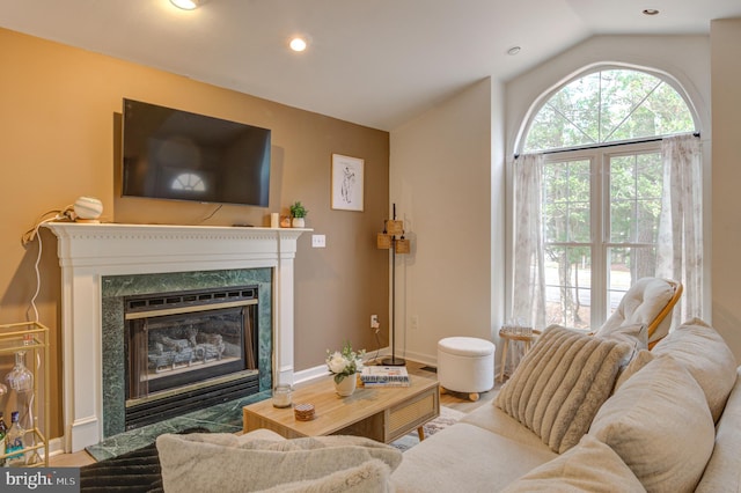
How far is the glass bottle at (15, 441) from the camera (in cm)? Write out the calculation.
Opposite edges: (15, 411), (15, 465)
True size ≈ 29.1 cm
Size in pixels = 465 - 411 = 54 px
Focal length ≈ 450 px
Distance = focal length × true size / size in pixels = 450 × 29.1 / 54 = 242.5 cm
